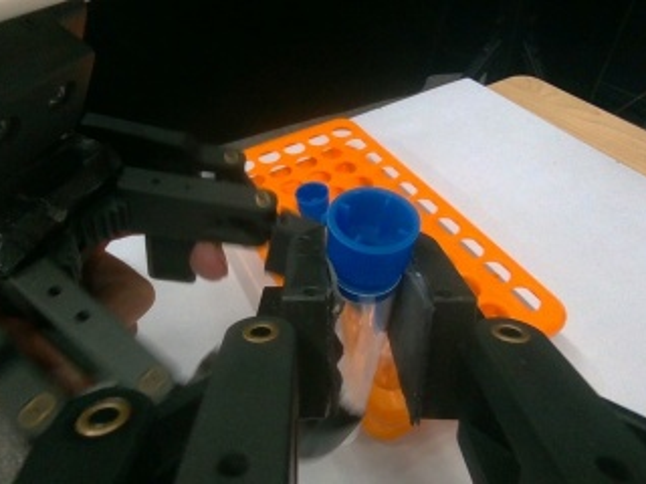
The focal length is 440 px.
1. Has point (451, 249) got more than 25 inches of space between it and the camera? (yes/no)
no
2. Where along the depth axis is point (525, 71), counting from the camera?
54.1 inches
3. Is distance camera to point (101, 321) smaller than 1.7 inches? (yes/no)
no
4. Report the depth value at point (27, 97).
4.3 inches
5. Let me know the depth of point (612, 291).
11.8 inches
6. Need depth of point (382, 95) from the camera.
52.6 inches
